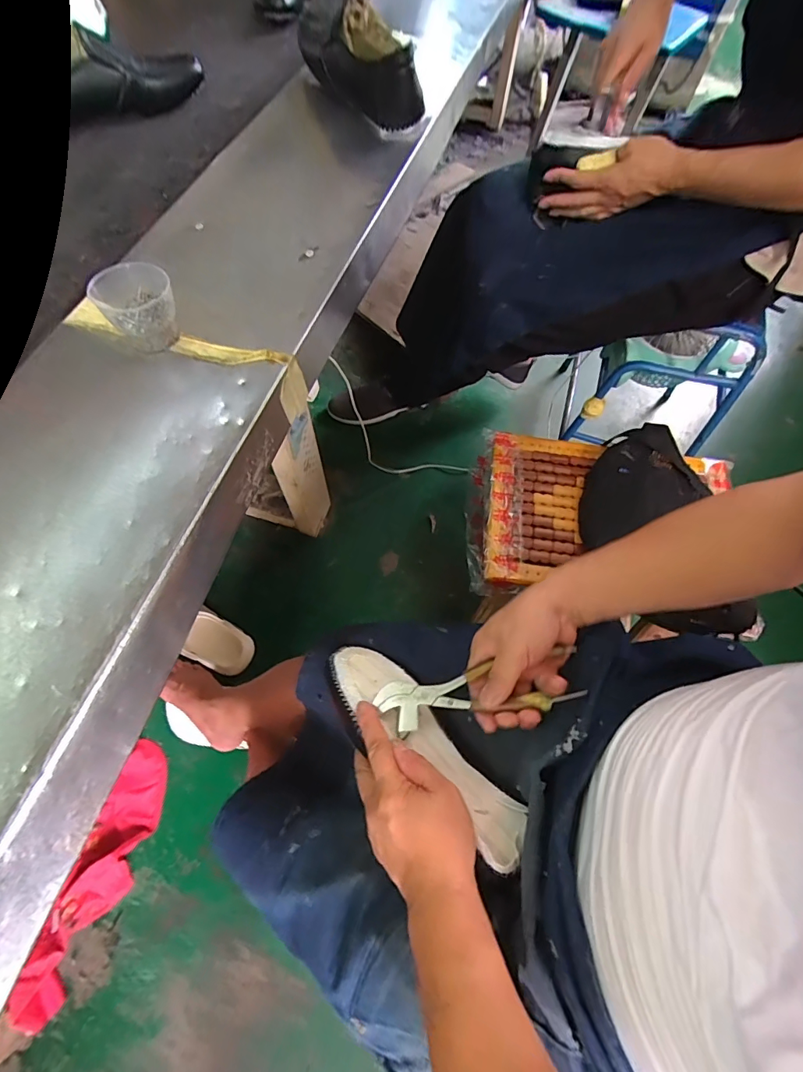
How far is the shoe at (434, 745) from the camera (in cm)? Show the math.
Edge pixels: (338, 649), (521, 852)
Physical span across the view ~ 25.3 cm
Apparent span = sqrt((521 - 338)**2 + (852 - 649)**2) = 273 px
Focal length ~ 440 px
Depth = focal length * physical span / apparent span = 440 * 25.3 / 273 = 40.8 cm
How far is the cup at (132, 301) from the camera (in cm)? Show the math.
Edge pixels: (86, 298), (174, 299)
Physical span across the view ~ 8.1 cm
Apparent span = sqrt((174 - 86)**2 + (299 - 298)**2) = 88 px
Depth = focal length * physical span / apparent span = 440 * 8.1 / 88 = 40.5 cm
